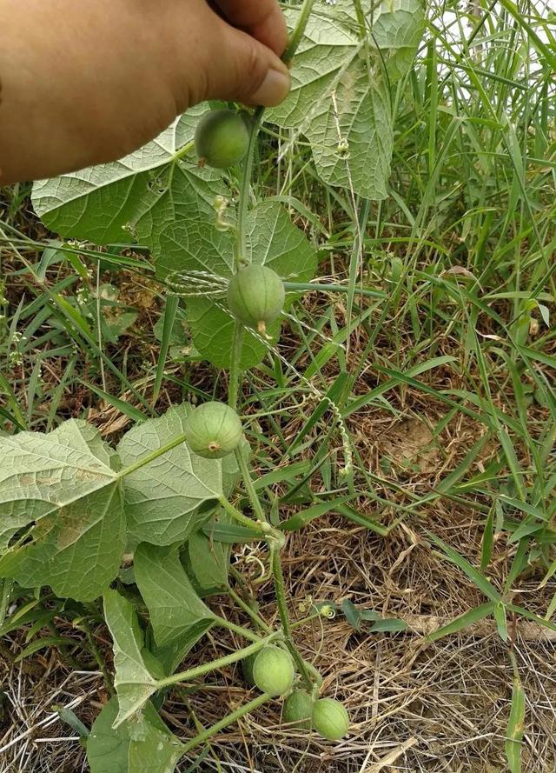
I need the width of the unripe green fruit at x=256, y=296. I need it in inches. Leave out the unit.
Answer: 1
what is distance of the plant stem at x=246, y=189 to the camera
I need it in inches. Leave out the unit.
Answer: 17
